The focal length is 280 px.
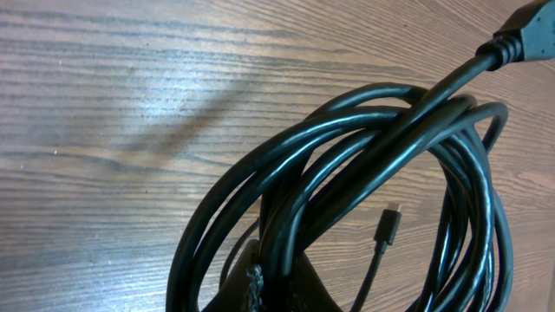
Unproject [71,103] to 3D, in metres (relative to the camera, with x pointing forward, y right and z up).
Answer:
(0.188, -0.139, 0.035)

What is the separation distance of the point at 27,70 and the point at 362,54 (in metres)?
0.287

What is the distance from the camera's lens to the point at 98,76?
193 mm

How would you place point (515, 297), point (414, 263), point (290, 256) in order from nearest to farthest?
point (290, 256) < point (414, 263) < point (515, 297)

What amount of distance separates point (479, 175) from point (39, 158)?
24.3 cm

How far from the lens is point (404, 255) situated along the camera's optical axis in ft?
1.240

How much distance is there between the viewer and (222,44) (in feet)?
0.762

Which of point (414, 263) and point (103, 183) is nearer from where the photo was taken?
point (103, 183)

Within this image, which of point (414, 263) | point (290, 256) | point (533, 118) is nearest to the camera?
point (290, 256)

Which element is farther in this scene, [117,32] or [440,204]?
[440,204]

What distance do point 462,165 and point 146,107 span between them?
0.661ft

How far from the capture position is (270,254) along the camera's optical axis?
82 millimetres

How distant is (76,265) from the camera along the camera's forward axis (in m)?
0.198

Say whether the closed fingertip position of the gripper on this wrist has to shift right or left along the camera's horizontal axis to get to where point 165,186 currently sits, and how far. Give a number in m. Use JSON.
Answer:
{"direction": "left", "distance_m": 0.088}

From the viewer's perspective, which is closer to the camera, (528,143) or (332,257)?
(332,257)

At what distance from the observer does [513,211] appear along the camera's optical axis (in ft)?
1.720

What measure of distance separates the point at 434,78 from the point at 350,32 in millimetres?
152

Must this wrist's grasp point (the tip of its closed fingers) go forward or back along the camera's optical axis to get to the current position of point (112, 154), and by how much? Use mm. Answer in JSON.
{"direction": "forward", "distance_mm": 107}

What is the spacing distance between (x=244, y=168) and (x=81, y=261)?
7.34 inches

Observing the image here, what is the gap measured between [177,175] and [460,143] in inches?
7.64

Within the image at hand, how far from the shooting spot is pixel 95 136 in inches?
7.71

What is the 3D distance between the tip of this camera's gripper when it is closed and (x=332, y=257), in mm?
241

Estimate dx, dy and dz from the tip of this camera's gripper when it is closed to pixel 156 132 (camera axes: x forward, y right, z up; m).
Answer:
(0.119, -0.092, 0.052)

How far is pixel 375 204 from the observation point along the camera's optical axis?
34.0 cm

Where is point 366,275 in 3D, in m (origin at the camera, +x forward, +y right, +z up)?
(0.338, 0.106, -0.143)

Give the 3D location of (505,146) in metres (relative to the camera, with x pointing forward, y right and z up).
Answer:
(0.483, 0.393, 0.016)

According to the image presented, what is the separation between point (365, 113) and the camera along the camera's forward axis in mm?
86
